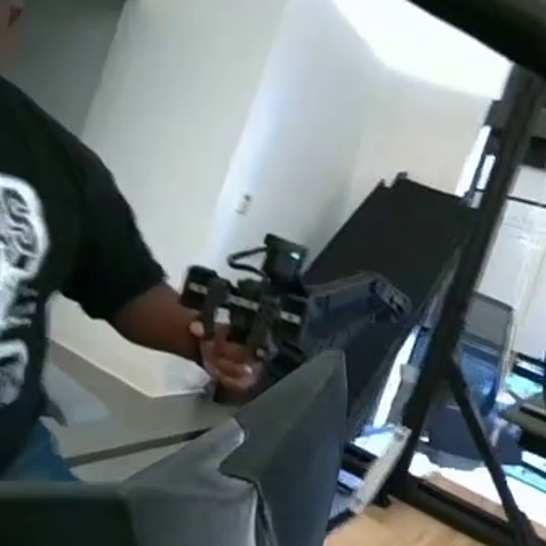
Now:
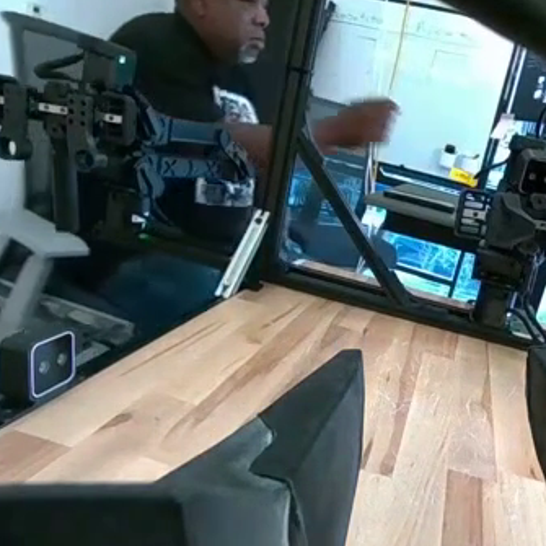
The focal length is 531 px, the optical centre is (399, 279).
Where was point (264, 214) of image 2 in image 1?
[406, 431]
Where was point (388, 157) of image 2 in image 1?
[526, 348]
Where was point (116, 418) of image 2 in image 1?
out of view
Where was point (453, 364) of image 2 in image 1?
out of view
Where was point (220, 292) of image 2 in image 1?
[353, 507]
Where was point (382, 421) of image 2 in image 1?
out of view
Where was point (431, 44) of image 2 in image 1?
out of view
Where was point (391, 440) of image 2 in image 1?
out of view
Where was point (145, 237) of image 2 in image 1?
hidden
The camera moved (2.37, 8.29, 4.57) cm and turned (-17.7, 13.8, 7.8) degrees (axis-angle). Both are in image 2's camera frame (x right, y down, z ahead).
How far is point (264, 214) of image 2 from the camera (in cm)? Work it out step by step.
Match in image 1: (406, 431)
Lens distortion: small
Without the rotation = (406, 431) rotated by (17.7, -13.8, -7.8) degrees = (287, 271)
Parallax in y = 271 - 214 = 57 px
Pixels from centre = 271 - 279 = -8 px
Depth = (focal length * move down - pixels from centre * move ahead) / parallax = (531 * 8.29 - (-8) * 4.57) / 57 = (4401.99 - (-36.56)) / 57 = 4438.55 / 57 = 77.9 cm
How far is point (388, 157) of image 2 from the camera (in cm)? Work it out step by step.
Match in image 1: (526, 348)
Lens distortion: small
Without the rotation = (526, 348) rotated by (17.7, -13.8, -7.8) degrees = (393, 174)
Parallax in y = 174 - 157 = 17 px
Pixels from centre = 174 - 279 = -105 px
Depth = (focal length * move down - pixels from centre * move ahead) / parallax = (531 * 8.29 - (-105) * 4.57) / 17 = (4401.99 - (-479.85)) / 17 = 4881.84 / 17 = 287.2 cm
